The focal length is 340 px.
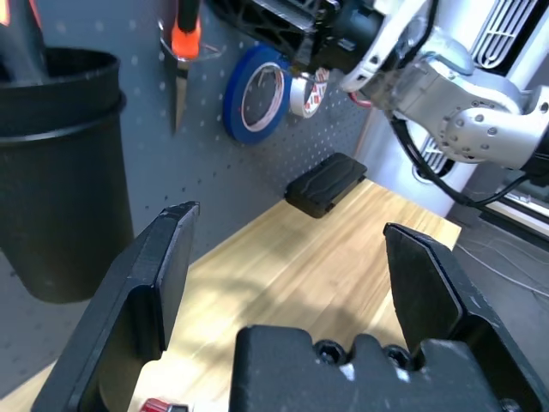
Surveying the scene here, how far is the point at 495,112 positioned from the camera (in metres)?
0.237

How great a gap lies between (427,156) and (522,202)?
1185 mm

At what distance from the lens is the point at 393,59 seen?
245mm

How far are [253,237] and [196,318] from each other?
0.544ft

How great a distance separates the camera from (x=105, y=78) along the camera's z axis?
0.485 feet

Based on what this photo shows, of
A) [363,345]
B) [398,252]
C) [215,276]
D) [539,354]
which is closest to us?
[363,345]

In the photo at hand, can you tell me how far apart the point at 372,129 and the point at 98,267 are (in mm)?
980

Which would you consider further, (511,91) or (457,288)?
(511,91)

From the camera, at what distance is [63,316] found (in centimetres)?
32.2

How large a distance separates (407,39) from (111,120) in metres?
0.211

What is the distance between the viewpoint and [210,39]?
31.2 centimetres

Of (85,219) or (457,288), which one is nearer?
(457,288)

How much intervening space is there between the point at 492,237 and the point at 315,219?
5.190 ft

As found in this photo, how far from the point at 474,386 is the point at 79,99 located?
0.159 metres

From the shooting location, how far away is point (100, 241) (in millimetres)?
177

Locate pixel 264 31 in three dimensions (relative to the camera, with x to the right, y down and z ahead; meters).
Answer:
(-0.005, -0.133, 0.251)

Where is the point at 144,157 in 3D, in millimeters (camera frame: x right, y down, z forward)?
(-117, -48, 313)

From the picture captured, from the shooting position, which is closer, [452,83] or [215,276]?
[452,83]

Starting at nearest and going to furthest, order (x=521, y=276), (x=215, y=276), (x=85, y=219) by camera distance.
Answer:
(x=85, y=219), (x=215, y=276), (x=521, y=276)

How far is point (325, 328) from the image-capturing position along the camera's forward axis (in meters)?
0.423

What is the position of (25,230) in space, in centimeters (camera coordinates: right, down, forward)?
(-11.5, 1.0, 15.8)

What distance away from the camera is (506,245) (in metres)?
1.698

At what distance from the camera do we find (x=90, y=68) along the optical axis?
7.16 inches
